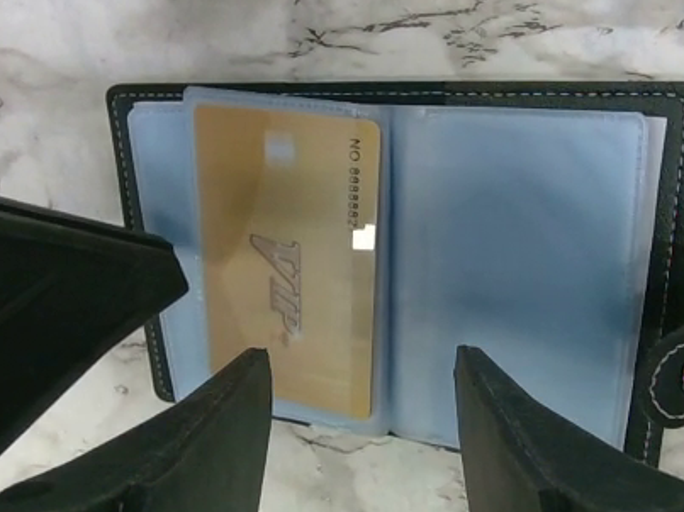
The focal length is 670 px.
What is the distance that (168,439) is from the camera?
0.094m

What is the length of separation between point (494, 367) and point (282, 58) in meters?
0.102

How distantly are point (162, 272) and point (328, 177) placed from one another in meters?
0.050

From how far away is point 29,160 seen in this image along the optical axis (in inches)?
8.97

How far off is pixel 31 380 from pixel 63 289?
0.022 m

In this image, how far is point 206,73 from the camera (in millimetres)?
190

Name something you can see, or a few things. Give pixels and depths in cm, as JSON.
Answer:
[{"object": "gold credit card", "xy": [291, 265], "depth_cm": 18.5}, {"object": "card holder", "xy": [520, 272], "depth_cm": 15.9}]

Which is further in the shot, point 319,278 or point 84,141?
point 84,141

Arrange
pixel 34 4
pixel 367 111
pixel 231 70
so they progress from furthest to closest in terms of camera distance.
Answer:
pixel 34 4 → pixel 231 70 → pixel 367 111

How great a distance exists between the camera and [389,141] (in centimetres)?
16.5

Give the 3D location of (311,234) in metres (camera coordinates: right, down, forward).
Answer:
(-0.008, -0.006, 0.179)

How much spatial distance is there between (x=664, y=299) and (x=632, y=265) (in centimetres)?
1.2

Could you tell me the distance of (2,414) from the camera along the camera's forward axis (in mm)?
148

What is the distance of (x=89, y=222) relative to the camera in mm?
168

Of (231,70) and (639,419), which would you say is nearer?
(639,419)

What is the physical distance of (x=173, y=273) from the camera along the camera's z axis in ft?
0.590

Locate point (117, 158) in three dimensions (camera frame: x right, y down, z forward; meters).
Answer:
(-0.066, -0.029, 0.202)

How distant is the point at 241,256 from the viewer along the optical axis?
0.625 feet
